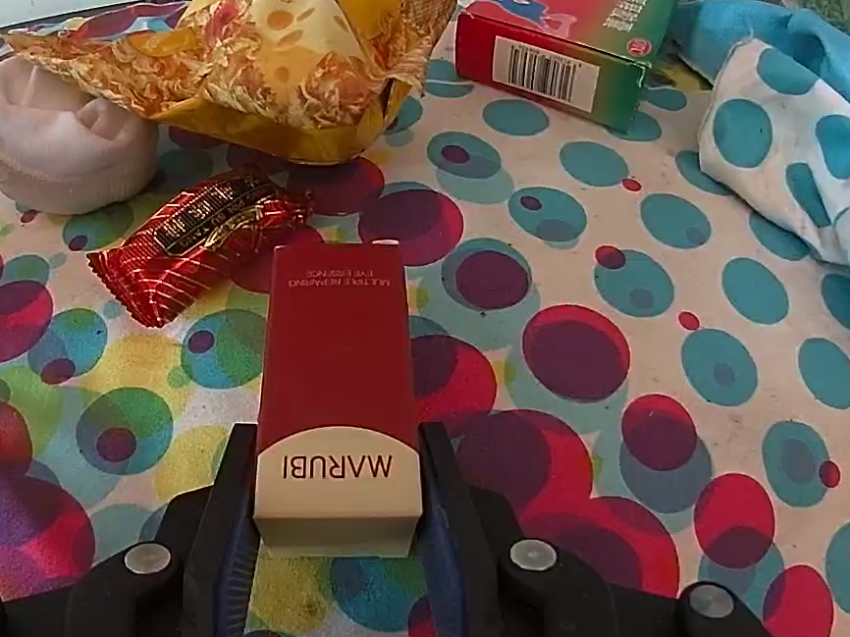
> Any idea how wide the red box @ (340,418) is?
0.028 m
> distance from camera to the red box @ (340,418)?
0.108 m
